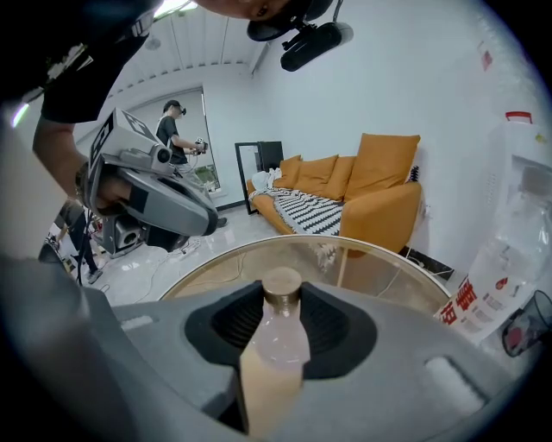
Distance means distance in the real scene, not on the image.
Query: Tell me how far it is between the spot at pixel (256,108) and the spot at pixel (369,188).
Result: 292.5 centimeters
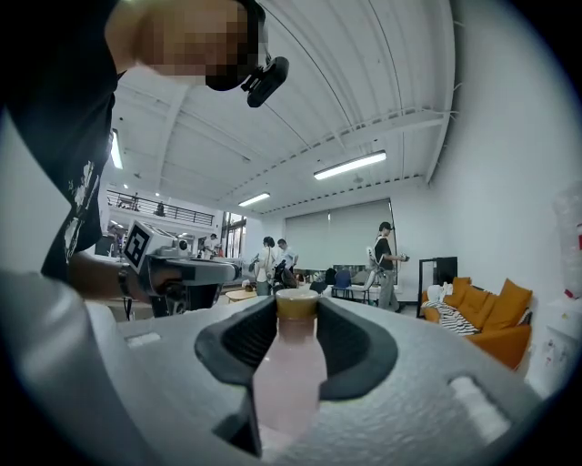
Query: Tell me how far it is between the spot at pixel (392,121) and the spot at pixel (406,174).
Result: 190.2 centimeters
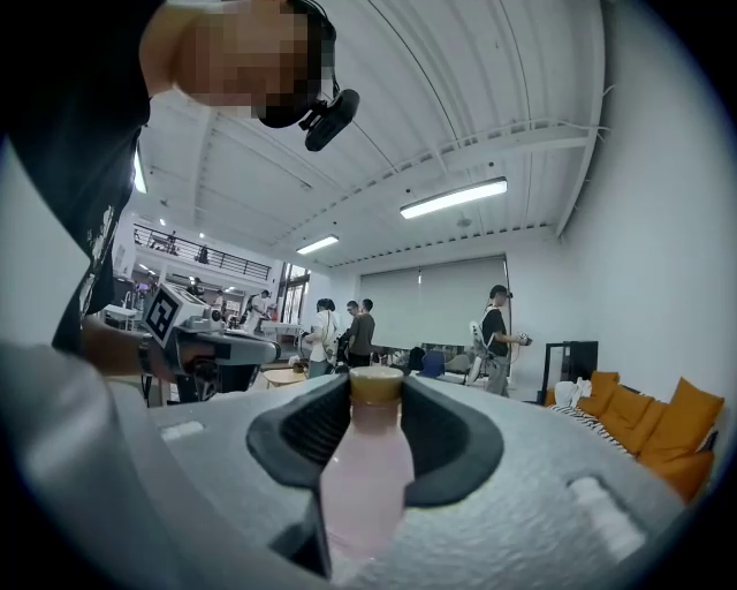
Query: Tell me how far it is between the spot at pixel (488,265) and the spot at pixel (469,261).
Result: 43.1 centimeters
